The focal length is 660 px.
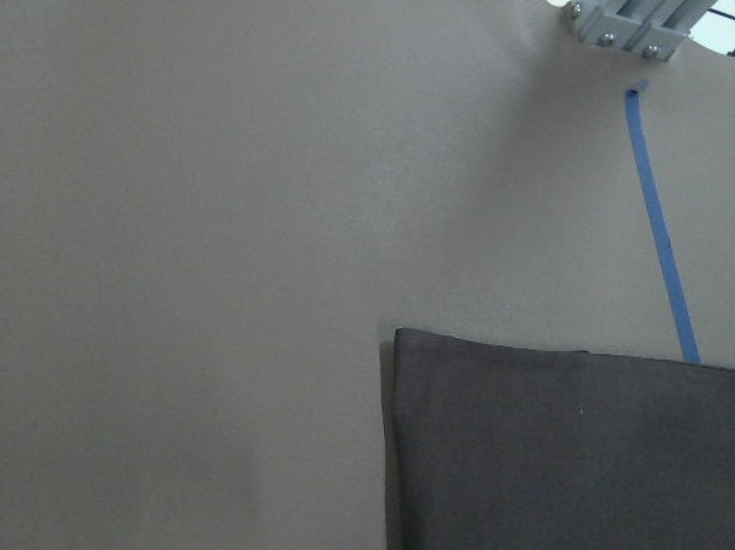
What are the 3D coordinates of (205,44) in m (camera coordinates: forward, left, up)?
(0.323, 0.078, 0.111)

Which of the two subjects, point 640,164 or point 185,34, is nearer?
point 185,34

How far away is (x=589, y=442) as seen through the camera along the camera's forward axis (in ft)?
0.943

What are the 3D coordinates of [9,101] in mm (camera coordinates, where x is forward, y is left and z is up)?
(277, 150, 72)

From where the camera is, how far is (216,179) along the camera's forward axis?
291mm

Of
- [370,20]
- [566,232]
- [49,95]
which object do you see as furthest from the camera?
[370,20]

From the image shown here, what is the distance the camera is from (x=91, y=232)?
0.263 metres

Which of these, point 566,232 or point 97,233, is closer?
point 97,233

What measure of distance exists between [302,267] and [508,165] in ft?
0.432

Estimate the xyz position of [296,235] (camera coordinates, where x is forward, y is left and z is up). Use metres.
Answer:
(0.291, 0.031, 0.017)

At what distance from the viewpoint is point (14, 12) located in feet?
0.976

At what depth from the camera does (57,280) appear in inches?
9.83

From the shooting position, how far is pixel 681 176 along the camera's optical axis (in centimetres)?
38.7

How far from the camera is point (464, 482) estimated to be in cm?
26.1

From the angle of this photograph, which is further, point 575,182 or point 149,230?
point 575,182

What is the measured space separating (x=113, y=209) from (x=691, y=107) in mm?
350

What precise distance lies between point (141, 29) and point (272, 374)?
0.179m

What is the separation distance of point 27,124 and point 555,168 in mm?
256

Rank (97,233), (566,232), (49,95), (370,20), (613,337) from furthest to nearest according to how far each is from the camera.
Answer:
1. (370,20)
2. (566,232)
3. (613,337)
4. (49,95)
5. (97,233)

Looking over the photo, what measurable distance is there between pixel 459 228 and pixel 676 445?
0.141 metres

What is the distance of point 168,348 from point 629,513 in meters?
0.203

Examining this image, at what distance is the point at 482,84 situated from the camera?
1.216 ft

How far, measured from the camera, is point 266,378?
0.844 feet
